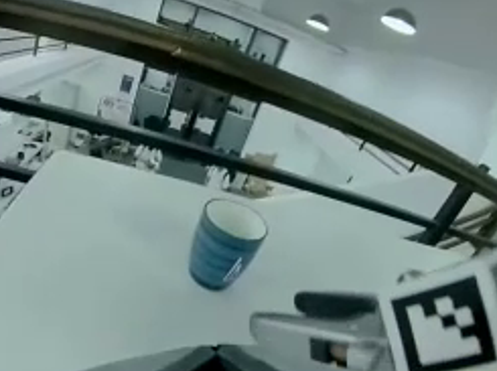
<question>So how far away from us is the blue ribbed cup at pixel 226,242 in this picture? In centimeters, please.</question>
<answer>32 centimeters from the camera.</answer>
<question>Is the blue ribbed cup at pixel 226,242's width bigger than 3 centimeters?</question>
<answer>Yes</answer>
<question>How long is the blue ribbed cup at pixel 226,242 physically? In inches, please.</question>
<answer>It's 4 inches long.</answer>
